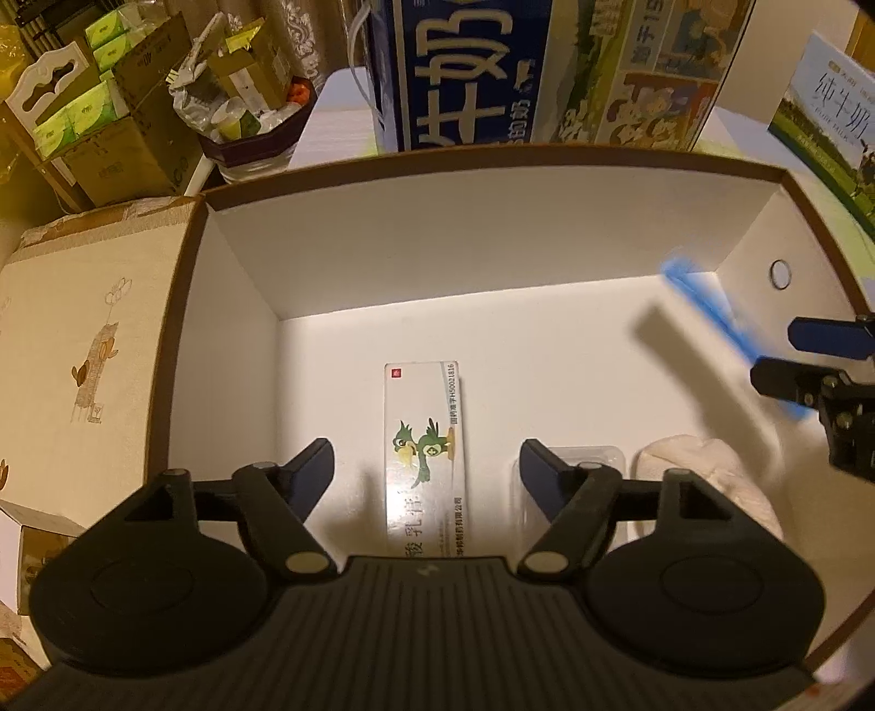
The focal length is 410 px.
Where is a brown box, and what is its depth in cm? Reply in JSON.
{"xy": [256, 75], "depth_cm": 66.5}
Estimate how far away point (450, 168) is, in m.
0.17
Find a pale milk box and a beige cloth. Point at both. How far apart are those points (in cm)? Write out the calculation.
Pale milk box: at (426, 514), depth ≈ 18.0 cm
Beige cloth: at (712, 460), depth ≈ 16.3 cm
Difference across the image ≈ 14.5 cm
Depth difference = 18.0 - 16.3 = 1.7 cm
Distance = sqrt(difference across the image^2 + depth difference^2) = sqrt(14.5^2 + 1.7^2) = 14.6 cm
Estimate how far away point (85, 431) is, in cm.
50.8
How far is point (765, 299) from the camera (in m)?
0.21
